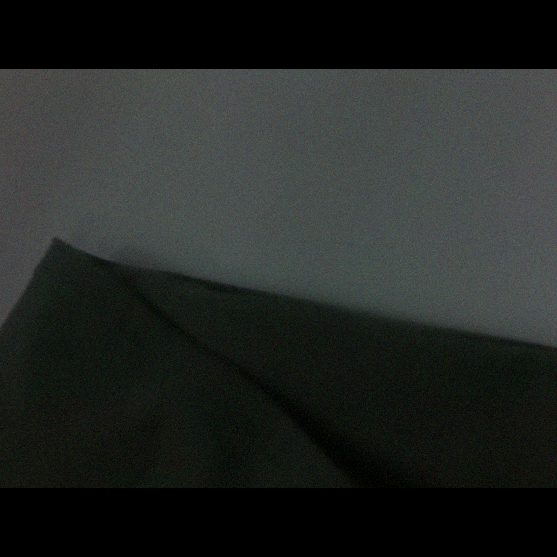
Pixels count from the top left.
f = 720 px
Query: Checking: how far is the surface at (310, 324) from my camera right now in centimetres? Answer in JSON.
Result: {"result_cm": 26.0}
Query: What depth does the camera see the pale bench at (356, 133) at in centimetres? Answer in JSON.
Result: {"result_cm": 29.1}
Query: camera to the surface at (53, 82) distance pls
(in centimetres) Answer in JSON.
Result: {"result_cm": 40.1}
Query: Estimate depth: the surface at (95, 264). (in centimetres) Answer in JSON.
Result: {"result_cm": 31.9}
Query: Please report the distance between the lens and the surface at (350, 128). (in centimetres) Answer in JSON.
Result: {"result_cm": 29.3}
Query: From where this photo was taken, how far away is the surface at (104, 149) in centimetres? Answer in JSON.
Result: {"result_cm": 36.0}
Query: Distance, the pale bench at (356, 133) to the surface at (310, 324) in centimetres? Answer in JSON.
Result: {"result_cm": 8.3}
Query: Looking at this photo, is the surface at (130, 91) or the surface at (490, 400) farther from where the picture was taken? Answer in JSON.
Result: {"result": "surface at (130, 91)"}
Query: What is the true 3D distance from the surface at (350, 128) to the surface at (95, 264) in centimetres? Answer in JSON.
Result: {"result_cm": 12.5}
